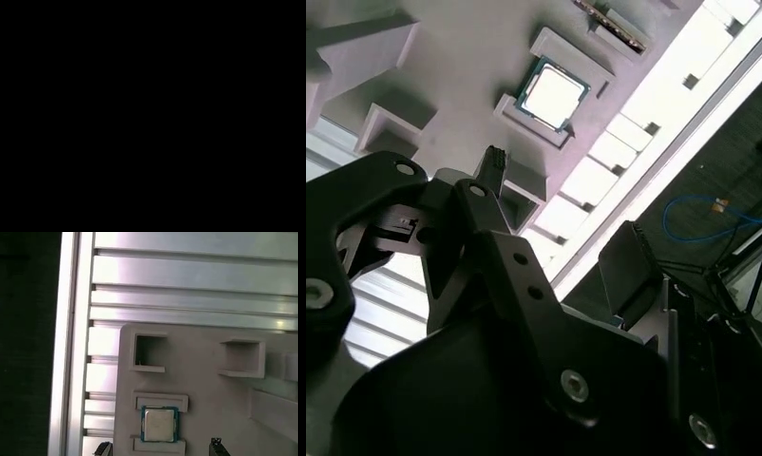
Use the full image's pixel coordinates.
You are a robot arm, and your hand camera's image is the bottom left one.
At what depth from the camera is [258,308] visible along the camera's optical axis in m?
0.300

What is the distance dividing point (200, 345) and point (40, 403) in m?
0.993

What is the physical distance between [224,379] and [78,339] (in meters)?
0.164

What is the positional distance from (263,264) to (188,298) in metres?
0.093

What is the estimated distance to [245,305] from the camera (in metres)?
0.300

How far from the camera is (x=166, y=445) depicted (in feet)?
0.908

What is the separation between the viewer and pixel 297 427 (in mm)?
199

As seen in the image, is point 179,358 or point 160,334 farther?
point 179,358

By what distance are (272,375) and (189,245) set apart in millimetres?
168

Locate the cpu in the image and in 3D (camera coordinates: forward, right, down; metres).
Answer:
[159, 424], at (0.273, 0.011, 0.081)

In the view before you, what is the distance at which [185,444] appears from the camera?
0.285m

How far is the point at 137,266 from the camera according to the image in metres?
0.299

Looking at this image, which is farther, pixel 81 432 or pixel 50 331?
pixel 50 331

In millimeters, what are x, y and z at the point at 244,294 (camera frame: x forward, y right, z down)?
(300, 106, -55)

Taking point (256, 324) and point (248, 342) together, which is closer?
point (248, 342)

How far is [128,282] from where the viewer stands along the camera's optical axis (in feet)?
0.979

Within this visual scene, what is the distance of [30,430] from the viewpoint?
110.5 centimetres

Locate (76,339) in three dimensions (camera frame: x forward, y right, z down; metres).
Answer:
(0.296, -0.080, -0.004)
